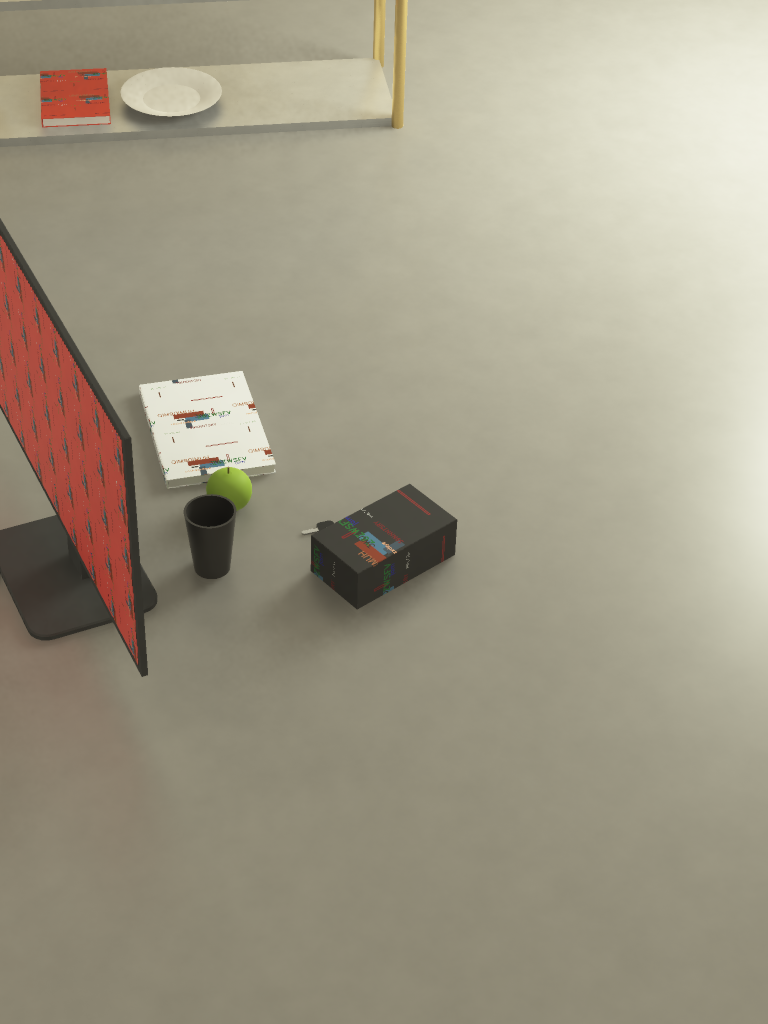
### Could you estimate how far the monitor at x=76, y=473 is from the camera, in feet? Answer in a sentence.
The monitor at x=76, y=473 is at a depth of 7.8 feet.

### Looking at this photo, what's the depth of the cup at x=210, y=534, in feet? Answer in a sentence.
The camera sees the cup at x=210, y=534 at a depth of 8.2 feet.

### Looking at this photo, what's the depth of the box at x=383, y=545, in feet? Answer in a sentence.
The scene depth at the box at x=383, y=545 is 8.3 feet.

### distance from camera to the point at x=147, y=536, in feet? Answer in a sentence.
The estimated depth of the point at x=147, y=536 from the camera is 8.6 feet.

### Depth check: is the point at x=139, y=632 in front of the point at x=245, y=485 from the camera's point of view?
yes

### How far is the book at x=205, y=428 from where the picture was taken, in feet? Answer in a sentence.
Measured from the camera, the book at x=205, y=428 is 9.2 feet away.

### Farther one, the point at x=377, y=103 or the point at x=486, y=751? Answer in a sentence.
Between the point at x=486, y=751 and the point at x=377, y=103, the one that lies farther from the camera is the point at x=377, y=103.

### Report the depth value at the point at x=31, y=575. Give it in feet. Answer in a sentence.
The depth of the point at x=31, y=575 is 8.4 feet.

